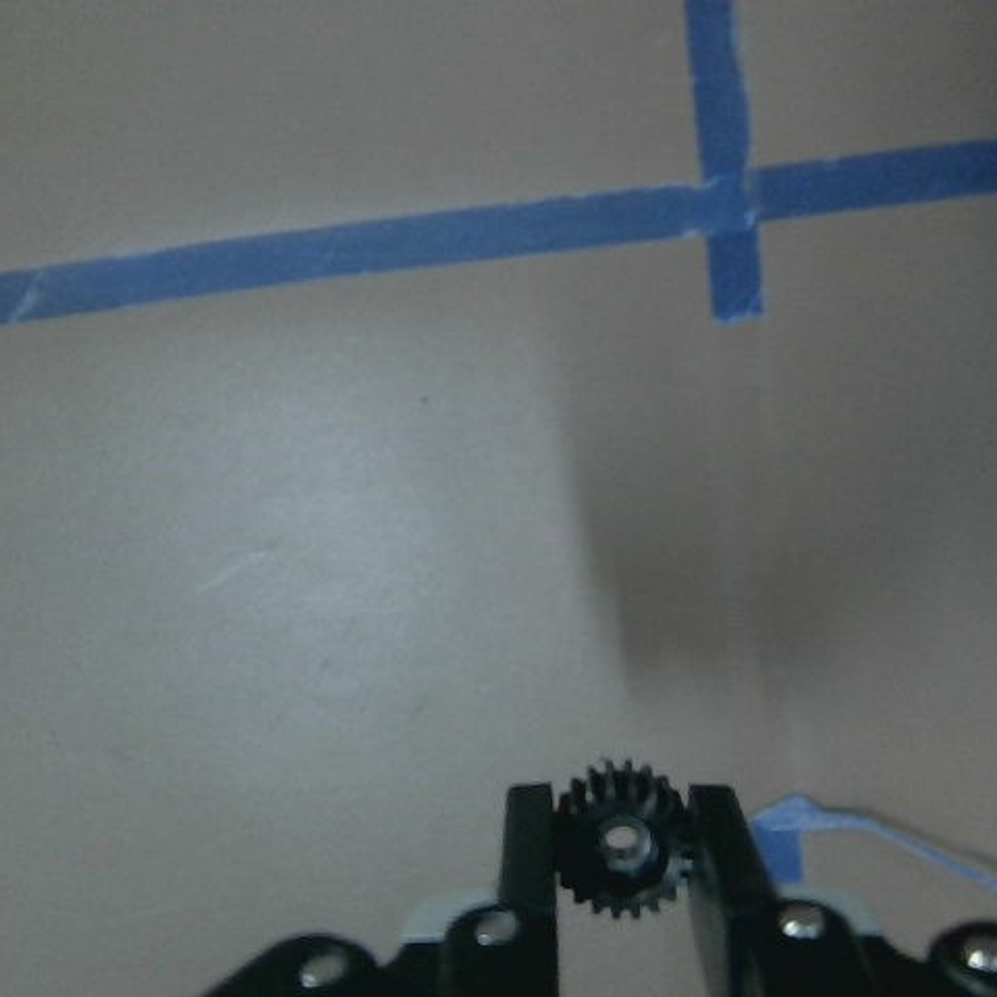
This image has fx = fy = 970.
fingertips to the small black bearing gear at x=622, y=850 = 0.016m
